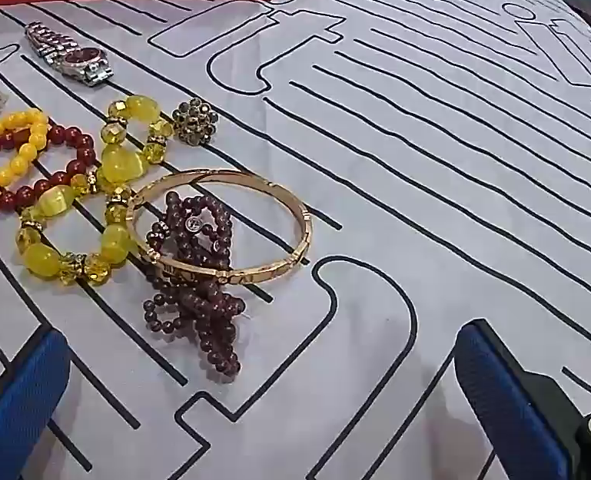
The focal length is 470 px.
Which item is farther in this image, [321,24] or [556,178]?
[321,24]

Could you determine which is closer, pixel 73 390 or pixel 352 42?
pixel 73 390

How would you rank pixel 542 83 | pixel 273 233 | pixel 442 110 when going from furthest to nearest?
pixel 542 83 → pixel 442 110 → pixel 273 233

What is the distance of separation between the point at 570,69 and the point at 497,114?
3.56 inches

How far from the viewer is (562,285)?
0.503ft

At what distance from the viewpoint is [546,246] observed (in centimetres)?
16.3

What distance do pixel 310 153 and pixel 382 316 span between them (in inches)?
2.93

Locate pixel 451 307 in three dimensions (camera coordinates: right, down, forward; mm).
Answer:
(50, 22, 147)

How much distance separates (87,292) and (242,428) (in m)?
0.07

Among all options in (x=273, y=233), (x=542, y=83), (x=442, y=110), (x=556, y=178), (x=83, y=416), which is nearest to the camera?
(x=83, y=416)

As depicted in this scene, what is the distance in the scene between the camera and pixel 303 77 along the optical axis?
0.711ft

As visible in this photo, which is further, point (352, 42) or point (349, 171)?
point (352, 42)

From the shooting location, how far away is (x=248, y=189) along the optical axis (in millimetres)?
173

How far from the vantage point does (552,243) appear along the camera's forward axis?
164mm

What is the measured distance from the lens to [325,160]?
0.604ft

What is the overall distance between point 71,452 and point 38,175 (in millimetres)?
113

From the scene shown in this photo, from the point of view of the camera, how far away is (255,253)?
156 millimetres

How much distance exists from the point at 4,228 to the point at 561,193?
0.22 m

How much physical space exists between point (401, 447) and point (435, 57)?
0.20 metres

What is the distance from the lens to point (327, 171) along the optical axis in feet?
0.59

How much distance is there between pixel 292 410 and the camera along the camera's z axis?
0.408 ft

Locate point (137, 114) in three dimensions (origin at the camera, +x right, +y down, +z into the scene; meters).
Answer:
(-0.061, -0.048, 0.172)

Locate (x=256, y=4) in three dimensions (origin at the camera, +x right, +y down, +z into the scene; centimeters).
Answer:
(-2.2, -14.1, 26.2)
